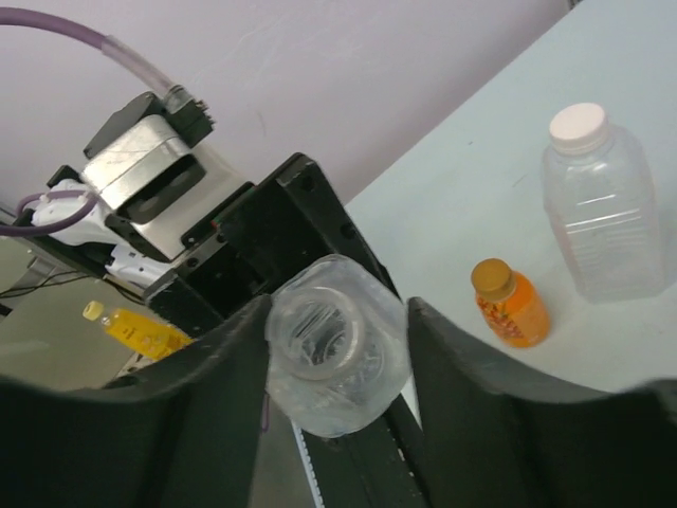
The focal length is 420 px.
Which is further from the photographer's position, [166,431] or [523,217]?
[523,217]

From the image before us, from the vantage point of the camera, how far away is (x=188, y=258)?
0.720ft

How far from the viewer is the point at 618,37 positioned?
65.1cm

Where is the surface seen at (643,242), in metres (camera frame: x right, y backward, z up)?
(0.268, -0.365, 0.012)

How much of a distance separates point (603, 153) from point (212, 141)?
0.603 metres

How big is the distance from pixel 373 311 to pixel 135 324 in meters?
0.703

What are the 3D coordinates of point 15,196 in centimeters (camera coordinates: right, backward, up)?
(-53.2, -66.3, 9.8)

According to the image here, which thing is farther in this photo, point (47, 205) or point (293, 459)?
point (293, 459)

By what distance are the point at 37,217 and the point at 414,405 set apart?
483 mm

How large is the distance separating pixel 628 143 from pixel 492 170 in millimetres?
328

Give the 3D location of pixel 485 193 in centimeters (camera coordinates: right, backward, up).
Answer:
(21.8, -63.4, 9.8)

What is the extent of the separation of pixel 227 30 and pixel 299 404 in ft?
2.127

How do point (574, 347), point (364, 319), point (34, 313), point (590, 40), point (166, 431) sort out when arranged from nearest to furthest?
point (166, 431) → point (364, 319) → point (574, 347) → point (590, 40) → point (34, 313)

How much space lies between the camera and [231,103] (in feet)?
2.291

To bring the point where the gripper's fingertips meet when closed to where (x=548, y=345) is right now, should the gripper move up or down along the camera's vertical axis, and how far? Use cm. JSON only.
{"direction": "down", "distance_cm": 8.2}

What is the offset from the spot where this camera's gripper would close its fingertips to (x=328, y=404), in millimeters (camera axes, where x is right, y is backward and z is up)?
(-5, -11, -41)

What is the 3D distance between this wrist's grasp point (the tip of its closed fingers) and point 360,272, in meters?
0.027

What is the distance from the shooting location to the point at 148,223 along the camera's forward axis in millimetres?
210

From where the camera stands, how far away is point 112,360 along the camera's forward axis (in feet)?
3.030

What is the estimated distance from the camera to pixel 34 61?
579 mm

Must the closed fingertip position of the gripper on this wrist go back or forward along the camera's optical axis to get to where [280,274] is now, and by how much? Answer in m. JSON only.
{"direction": "forward", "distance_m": 0.095}

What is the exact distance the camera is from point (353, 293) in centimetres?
16.0

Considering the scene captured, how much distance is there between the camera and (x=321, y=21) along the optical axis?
675mm

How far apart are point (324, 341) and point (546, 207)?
0.988 ft

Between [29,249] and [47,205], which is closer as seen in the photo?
[47,205]

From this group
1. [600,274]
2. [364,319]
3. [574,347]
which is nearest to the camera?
[364,319]

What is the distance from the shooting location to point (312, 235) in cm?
24.3
